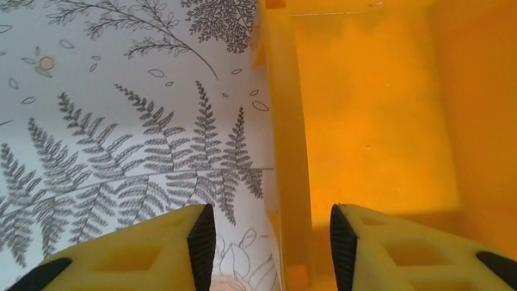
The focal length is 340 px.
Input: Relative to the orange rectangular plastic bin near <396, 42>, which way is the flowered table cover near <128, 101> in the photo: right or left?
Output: left
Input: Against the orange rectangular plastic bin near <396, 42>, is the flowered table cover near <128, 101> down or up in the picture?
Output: down
